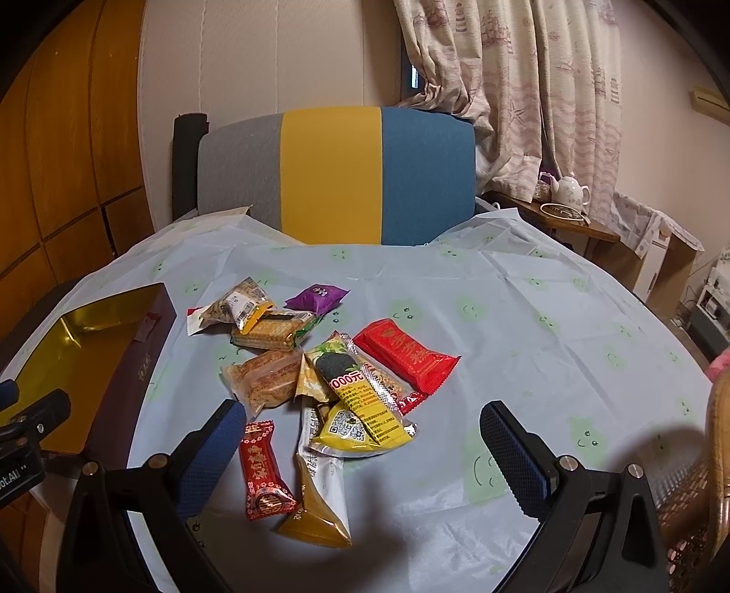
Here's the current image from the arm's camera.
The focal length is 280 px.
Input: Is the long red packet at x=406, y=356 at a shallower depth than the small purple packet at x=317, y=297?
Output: Yes
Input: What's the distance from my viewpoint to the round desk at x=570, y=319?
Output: 35.5 centimeters
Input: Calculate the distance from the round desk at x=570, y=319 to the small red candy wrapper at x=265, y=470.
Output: 45.3 centimeters
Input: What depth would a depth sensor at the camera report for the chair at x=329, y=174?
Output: 92.8 centimeters
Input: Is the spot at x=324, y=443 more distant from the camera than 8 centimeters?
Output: Yes
